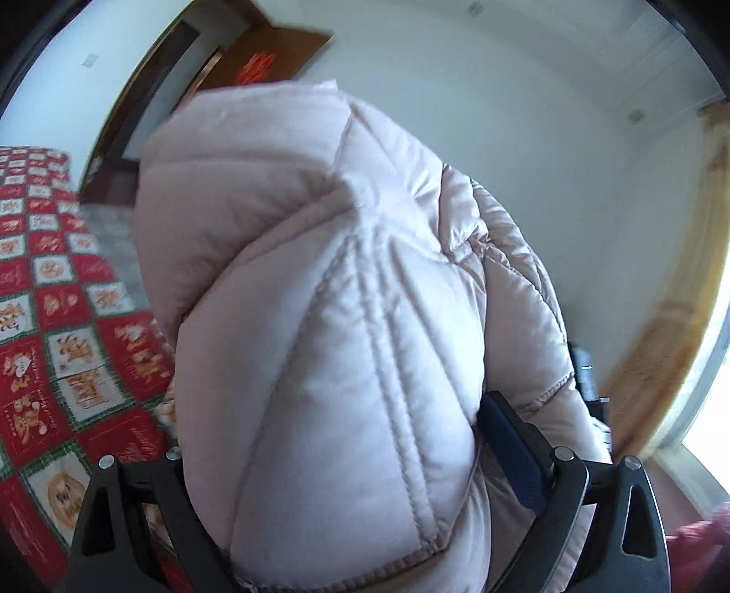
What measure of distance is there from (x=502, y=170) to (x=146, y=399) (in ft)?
6.264

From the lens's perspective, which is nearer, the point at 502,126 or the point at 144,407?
the point at 144,407

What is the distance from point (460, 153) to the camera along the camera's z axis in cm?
148.1

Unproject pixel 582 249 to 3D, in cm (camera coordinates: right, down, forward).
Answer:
(140.0, -42.3, 140.5)

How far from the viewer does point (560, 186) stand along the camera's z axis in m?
1.366

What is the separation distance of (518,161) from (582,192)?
499mm

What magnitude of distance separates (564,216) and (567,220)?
0.121 feet

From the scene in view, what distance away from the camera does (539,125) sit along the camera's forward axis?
1284mm

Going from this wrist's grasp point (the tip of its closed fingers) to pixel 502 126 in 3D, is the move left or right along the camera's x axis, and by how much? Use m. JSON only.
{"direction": "right", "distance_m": 0.874}

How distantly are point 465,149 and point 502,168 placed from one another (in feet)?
0.843

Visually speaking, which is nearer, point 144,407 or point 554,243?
point 144,407

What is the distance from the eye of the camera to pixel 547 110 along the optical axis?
1219 millimetres

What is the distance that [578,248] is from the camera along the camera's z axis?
1.413 meters

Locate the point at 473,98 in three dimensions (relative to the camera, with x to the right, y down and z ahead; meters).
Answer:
(0.701, -1.436, 1.361)

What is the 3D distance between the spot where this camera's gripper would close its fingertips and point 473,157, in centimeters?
180.2

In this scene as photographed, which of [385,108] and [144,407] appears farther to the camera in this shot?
[385,108]

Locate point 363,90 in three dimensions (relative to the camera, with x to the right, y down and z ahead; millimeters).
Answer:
(-29, -1564, 1507)

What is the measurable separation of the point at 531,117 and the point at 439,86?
2.152 feet

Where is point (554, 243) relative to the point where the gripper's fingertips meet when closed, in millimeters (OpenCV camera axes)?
(1180, -481, 1322)

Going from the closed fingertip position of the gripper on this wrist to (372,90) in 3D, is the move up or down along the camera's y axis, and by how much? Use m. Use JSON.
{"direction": "up", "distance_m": 1.593}

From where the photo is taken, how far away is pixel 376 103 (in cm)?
151.4

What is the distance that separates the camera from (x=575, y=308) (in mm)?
1474

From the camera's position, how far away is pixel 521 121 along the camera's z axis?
1.318 metres

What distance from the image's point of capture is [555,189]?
138.2 cm

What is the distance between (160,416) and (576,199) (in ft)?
6.990
